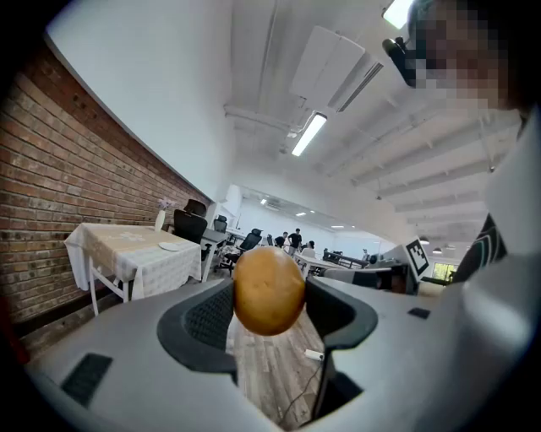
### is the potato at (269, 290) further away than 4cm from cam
Yes

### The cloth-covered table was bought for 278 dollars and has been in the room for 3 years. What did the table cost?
278 dollars

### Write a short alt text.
A wide-angle view of a gripper holding a roundish object in a white-ceilinged office.

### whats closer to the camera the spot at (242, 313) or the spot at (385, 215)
The spot at (242, 313)

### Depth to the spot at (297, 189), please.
392cm

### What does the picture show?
A gripper with two dark jaws holds a rounded orange-brown object in a bright, open office with a brick wall and people in the background.

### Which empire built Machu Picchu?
The Inca Empire

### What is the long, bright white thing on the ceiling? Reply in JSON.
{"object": "ceiling light"}

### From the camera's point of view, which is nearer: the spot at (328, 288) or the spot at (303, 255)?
The spot at (328, 288)

